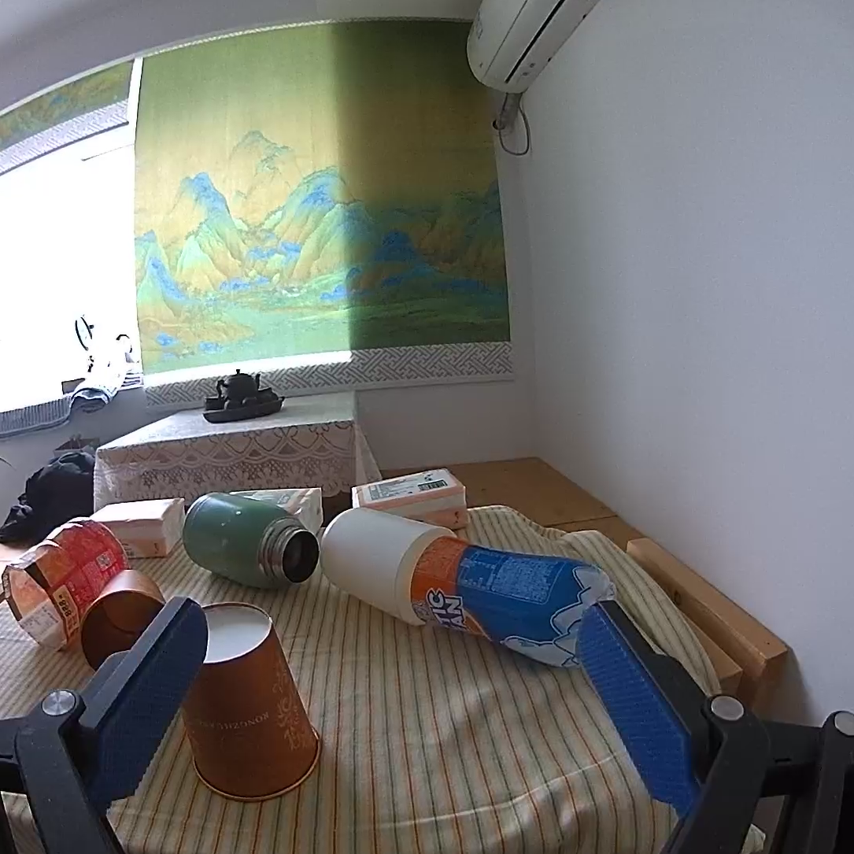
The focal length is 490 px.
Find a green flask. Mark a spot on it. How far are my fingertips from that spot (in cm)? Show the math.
Where the fingertips would meet: pixel (395, 600), depth ≈ 12.9 cm
Green flask: pixel (252, 539), depth ≈ 37.8 cm
Ahead = object depth - fingertip depth = 37.8 - 12.9 = 24.9 cm
Right of the fingertips ≈ -11.3 cm
Down from the fingertips ≈ 2.3 cm
Straight-line distance = √(ahead² + right² + down²) = √(24.9² + (-11.3)² + 2.3²) = 27.4 cm
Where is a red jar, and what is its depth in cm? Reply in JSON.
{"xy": [63, 578], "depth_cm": 29.9}
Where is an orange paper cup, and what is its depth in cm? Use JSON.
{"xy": [252, 708], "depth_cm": 18.8}
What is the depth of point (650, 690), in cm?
7.0
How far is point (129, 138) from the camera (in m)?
1.533
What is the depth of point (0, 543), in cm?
127.9
